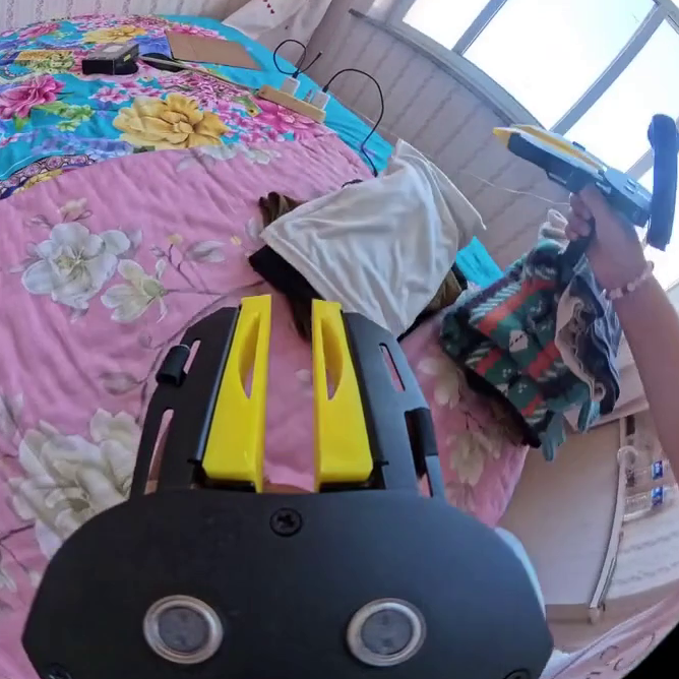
Find the depth of the surface at [433, 195].
a. 40 cm
b. 315 cm
c. 159 cm
d. 80 cm
a
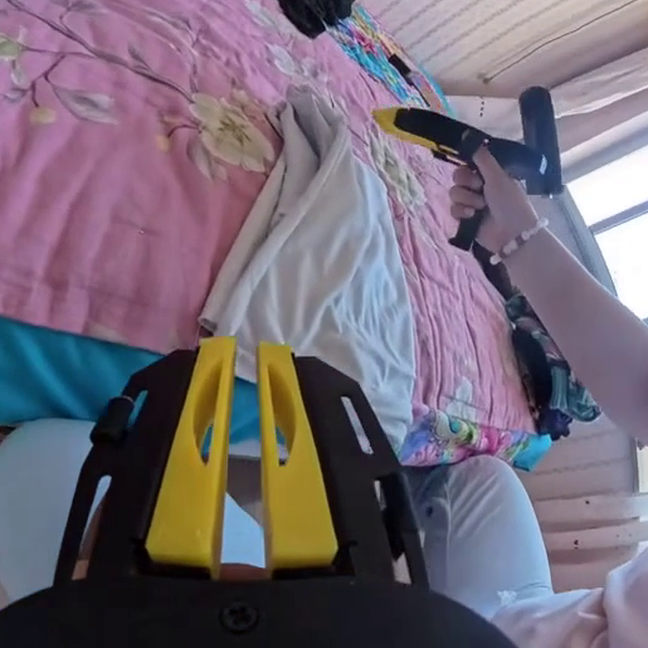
Find the depth of the surface at [15, 264].
a. 8 cm
b. 14 cm
c. 2 cm
d. 4 cm
b
